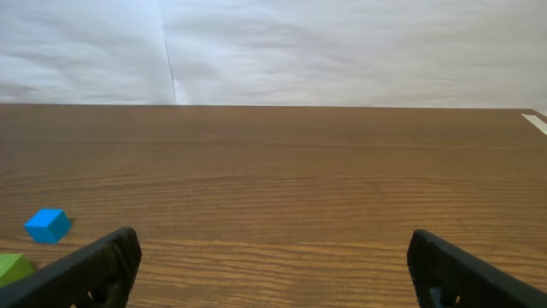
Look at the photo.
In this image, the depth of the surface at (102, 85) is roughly 0.621 m.
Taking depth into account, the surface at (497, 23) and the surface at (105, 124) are 0.788 m apart.
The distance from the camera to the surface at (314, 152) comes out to 0.474 m.
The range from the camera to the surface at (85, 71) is 0.605 m.
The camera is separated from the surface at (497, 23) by 0.528 m.
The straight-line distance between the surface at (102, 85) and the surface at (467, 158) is 0.738 m.
